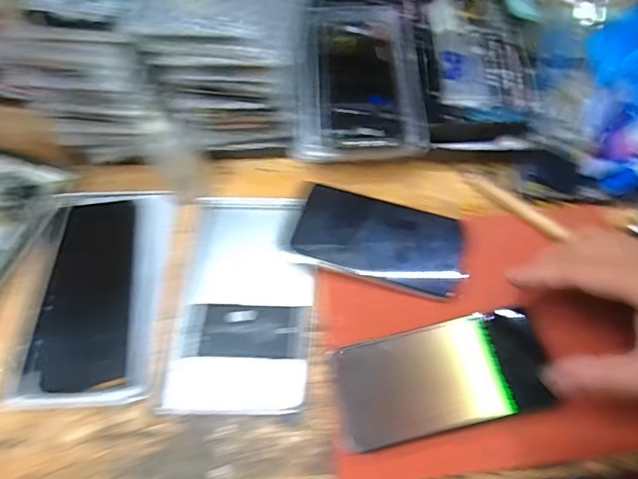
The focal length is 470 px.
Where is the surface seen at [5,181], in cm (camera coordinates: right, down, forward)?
(-27.7, -4.9, 46.0)

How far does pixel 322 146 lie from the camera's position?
1.353 ft

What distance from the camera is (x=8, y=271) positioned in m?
0.41

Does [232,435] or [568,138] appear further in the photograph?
[568,138]

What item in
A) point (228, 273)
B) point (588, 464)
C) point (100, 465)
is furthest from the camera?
point (228, 273)

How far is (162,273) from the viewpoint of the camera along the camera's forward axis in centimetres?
40.2

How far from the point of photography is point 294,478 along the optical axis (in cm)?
31.7

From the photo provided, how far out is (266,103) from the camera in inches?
16.20

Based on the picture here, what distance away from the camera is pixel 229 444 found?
1.094 feet

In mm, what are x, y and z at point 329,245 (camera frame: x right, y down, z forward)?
(10, 6, 387)

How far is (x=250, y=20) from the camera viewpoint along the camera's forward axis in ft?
1.18

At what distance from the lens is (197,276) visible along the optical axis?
15.87 inches

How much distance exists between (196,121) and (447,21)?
0.819 ft

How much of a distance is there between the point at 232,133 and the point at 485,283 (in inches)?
9.92

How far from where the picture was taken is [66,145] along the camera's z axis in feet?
1.45

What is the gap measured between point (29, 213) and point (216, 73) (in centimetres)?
20.5

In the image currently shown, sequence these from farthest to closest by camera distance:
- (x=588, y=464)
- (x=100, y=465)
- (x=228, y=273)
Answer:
(x=228, y=273)
(x=100, y=465)
(x=588, y=464)

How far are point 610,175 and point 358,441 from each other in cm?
30.3

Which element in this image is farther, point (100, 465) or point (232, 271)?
point (232, 271)

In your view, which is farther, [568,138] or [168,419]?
[568,138]

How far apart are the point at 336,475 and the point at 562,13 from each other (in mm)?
431

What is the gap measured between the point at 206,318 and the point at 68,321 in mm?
108

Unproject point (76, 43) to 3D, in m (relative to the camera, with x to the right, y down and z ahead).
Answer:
(-0.168, -0.135, 0.367)
